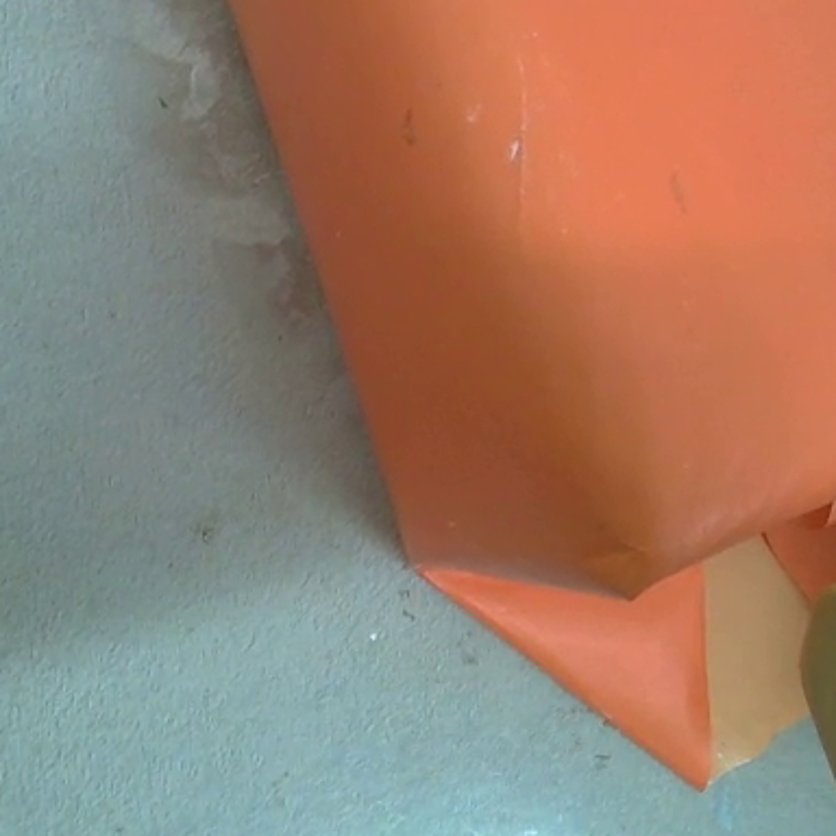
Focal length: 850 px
To center on the bright orange paper seen at (669, 107), the arm must translate right.
The gripper's remaining advance to be level with the bright orange paper seen at (669, 107) is 4.9 cm.
